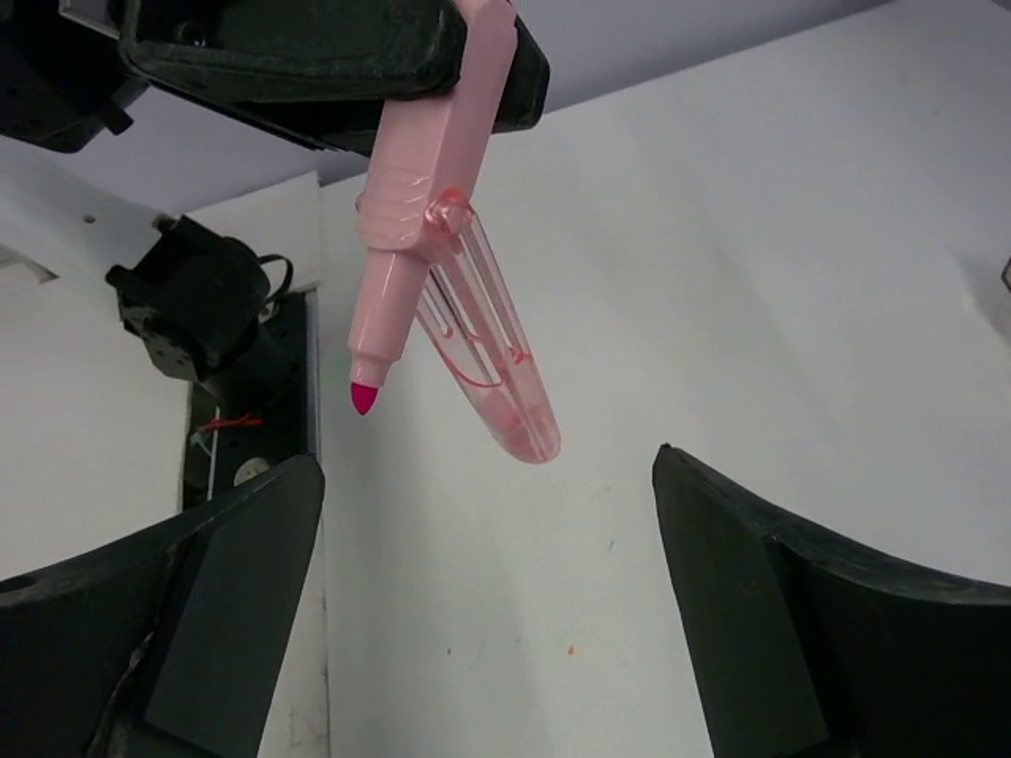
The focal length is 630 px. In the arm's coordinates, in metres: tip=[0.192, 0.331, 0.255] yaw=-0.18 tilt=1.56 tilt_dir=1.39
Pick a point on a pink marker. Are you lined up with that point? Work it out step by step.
Pink marker: at (433, 275)
Going straight down, the gripper lands at: (583, 693)
Gap right in the image: about 0.000 m
Gap up in the image: about 0.012 m
Image right, in the arm's axes = (cos(yaw), sin(yaw)) = (cos(-0.18), sin(-0.18)) = (0.984, -0.179)
Image up, in the arm's axes = (-sin(yaw), cos(yaw)) = (0.179, 0.984)
Move = gap right * image right + gap up * image up = 0.000 * (0.984, -0.179) + 0.012 * (0.179, 0.984) = (0.002, 0.012) m
New position = tip + move = (0.192, 0.331) + (0.002, 0.012) = (0.194, 0.343) m
Length of the move = sqrt(0.002^2 + 0.012^2) = 0.012 m
Lined up (within 0.02 m)? 0.012 < 0.02, so yes
